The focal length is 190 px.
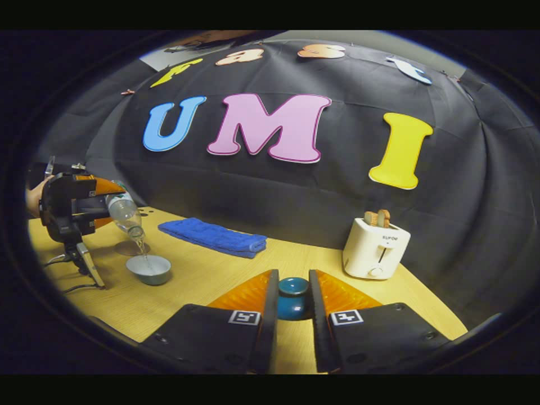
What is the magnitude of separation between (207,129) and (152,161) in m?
0.334

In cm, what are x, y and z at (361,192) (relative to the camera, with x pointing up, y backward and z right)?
(3.6, -47.7, 26.8)

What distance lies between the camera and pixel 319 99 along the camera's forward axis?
504mm

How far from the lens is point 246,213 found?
61.4 centimetres

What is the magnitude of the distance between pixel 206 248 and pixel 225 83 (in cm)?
74.2

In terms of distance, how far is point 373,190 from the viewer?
0.464 metres

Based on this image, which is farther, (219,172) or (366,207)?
(219,172)

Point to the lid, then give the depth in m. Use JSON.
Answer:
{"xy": [292, 297], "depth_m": 0.109}

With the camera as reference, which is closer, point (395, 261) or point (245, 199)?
point (395, 261)

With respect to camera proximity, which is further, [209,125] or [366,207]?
[209,125]

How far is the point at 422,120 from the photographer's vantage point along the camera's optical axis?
39.0 cm

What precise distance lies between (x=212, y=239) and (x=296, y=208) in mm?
278

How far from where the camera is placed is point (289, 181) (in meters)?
0.546

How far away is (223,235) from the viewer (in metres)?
0.548

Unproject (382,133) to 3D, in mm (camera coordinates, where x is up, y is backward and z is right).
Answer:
(253, -442, 343)

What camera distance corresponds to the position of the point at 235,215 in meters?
0.628

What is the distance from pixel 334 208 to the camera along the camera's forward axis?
1.702 ft

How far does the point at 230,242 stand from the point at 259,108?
51.1cm
